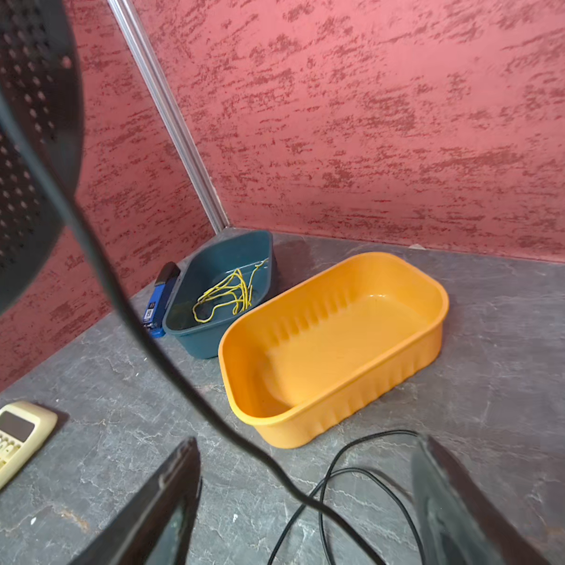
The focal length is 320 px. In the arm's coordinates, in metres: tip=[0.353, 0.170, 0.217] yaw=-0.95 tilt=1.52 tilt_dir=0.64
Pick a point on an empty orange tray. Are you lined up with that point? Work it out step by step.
Empty orange tray: at (368, 391)
Going straight down, the gripper lands: below the picture
Offset right in the picture ≈ 0.019 m
Offset up in the picture ≈ 0.159 m
Picture right, in the arm's axes = (cos(yaw), sin(yaw)) = (cos(-0.95), sin(-0.95)) = (0.582, -0.813)
Picture up, in the arm's axes = (-sin(yaw), cos(yaw)) = (0.813, 0.582)
Move = offset right × picture right + offset up × picture up = 0.019 × (0.582, -0.813) + 0.159 × (0.813, 0.582) = (0.140, 0.077) m
New position = tip + move = (0.353, 0.170) + (0.140, 0.077) = (0.493, 0.247) m
Length of the move = √(0.140² + 0.077²) = 0.160 m
Lined up (within 0.02 m)? 0.160 ≥ 0.02, so no
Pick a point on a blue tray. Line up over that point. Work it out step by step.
Blue tray: at (192, 337)
Going straight down, the gripper lands: below the picture
Offset right in the picture ≈ -0.192 m
Offset up in the picture ≈ 0.274 m
Picture right, in the arm's axes = (cos(yaw), sin(yaw)) = (cos(-0.95), sin(-0.95)) = (0.582, -0.813)
Picture up, in the arm's axes = (-sin(yaw), cos(yaw)) = (0.813, 0.582)
Move = offset right × picture right + offset up × picture up = -0.192 × (0.582, -0.813) + 0.274 × (0.813, 0.582) = (0.111, 0.316) m
New position = tip + move = (0.353, 0.170) + (0.111, 0.316) = (0.464, 0.486) m
Length of the move = √(0.111² + 0.316²) = 0.335 m
Lined up before moving (within 0.02 m)? 0.335 ≥ 0.02, so no
